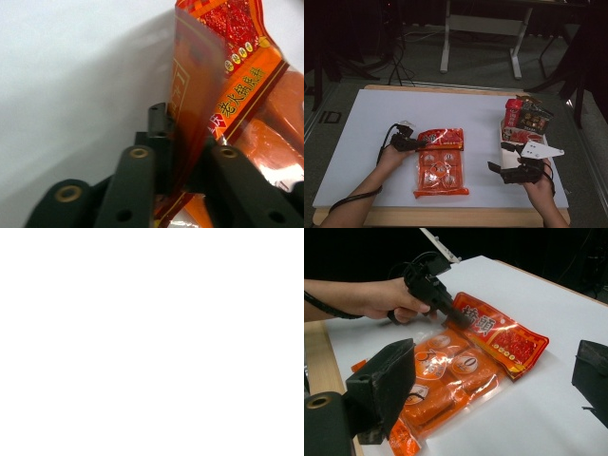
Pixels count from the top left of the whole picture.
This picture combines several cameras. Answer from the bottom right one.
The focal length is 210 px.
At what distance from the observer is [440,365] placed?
11.93 inches

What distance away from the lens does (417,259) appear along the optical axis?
36.3cm

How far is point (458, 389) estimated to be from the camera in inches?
10.70

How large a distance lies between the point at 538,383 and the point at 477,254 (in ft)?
4.59

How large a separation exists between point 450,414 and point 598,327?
1.024 feet

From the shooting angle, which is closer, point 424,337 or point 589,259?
point 424,337

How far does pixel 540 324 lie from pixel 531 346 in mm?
98

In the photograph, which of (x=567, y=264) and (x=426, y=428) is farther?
(x=567, y=264)

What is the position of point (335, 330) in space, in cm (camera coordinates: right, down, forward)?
(-23.6, -2.3, 42.6)

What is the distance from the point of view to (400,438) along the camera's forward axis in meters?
0.23

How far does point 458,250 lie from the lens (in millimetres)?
1391

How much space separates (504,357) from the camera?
30.9 cm

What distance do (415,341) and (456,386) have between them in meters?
0.14

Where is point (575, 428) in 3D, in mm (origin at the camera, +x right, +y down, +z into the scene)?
(139, 100, 228)

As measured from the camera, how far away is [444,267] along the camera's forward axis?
33.3cm

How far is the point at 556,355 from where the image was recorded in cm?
31.7

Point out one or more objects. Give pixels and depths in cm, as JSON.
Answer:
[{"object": "bag", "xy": [462, 371], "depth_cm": 29.1}]

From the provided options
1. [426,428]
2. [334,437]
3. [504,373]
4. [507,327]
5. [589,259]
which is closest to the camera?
[334,437]
